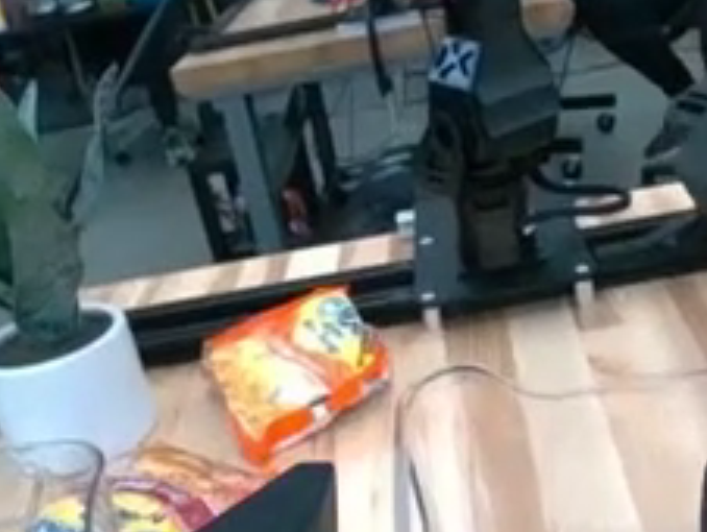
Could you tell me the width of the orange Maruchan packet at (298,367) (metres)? About 0.109 meters
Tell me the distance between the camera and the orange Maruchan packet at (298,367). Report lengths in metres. About 0.649 meters
